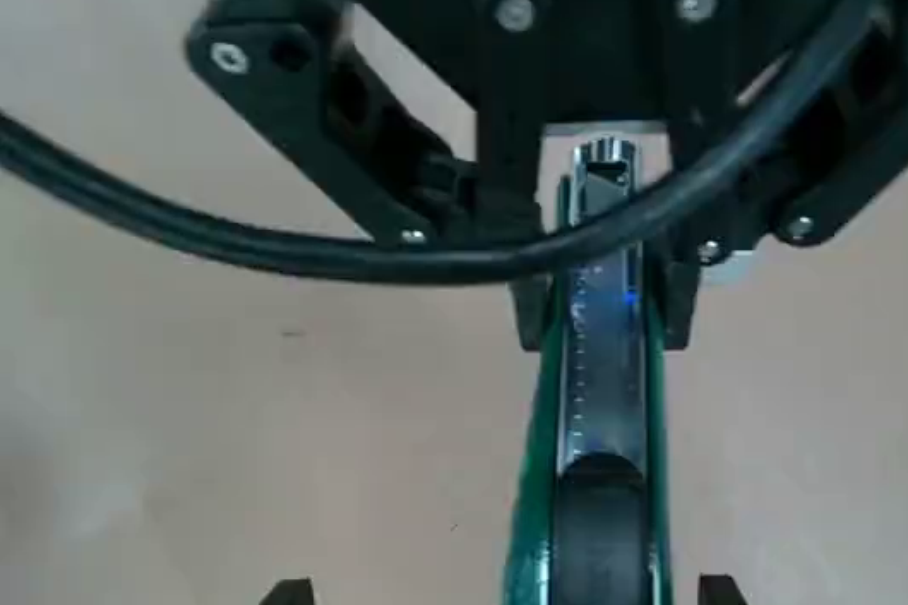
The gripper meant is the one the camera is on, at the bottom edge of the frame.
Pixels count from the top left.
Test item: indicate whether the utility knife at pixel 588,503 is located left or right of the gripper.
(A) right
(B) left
(A)
